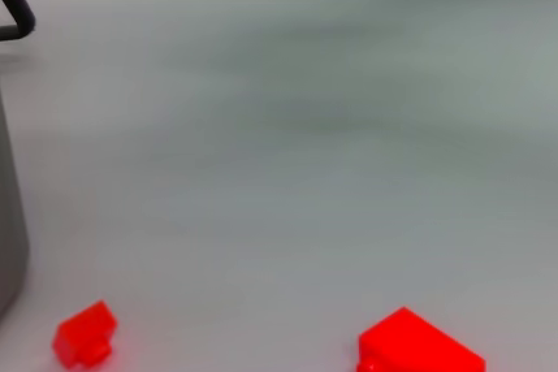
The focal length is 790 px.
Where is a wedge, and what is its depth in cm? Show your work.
Pixel: (419, 358)
Endpoints: (359, 351), (474, 351)
Span in the image = 474 − 359 = 115 px
Real span ≈ 3.2 cm
Distance from the camera = focal length × real span / span in the image = 790 × 3.2 / 115 = 22.0 cm
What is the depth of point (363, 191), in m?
0.332
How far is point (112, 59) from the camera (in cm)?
50.6
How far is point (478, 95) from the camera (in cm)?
41.5
